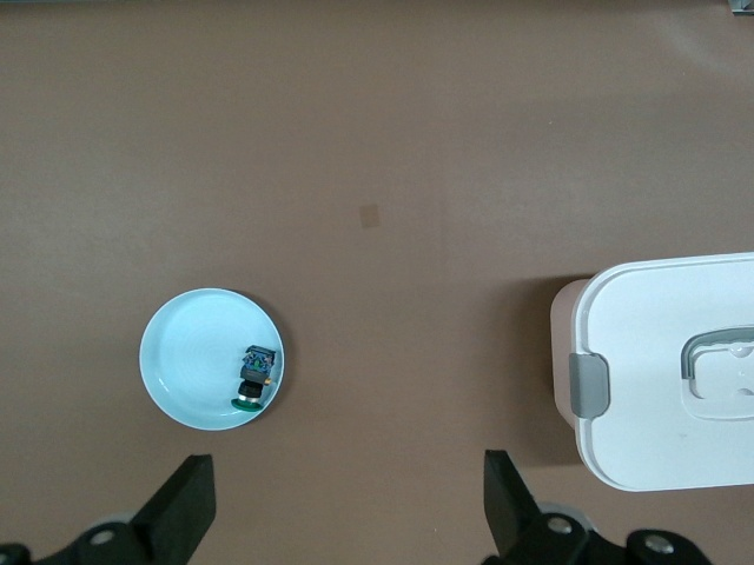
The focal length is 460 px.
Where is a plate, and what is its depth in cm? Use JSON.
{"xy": [197, 338], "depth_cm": 59.6}
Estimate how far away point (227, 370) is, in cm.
60.0
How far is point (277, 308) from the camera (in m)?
0.60
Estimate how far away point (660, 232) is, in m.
0.60
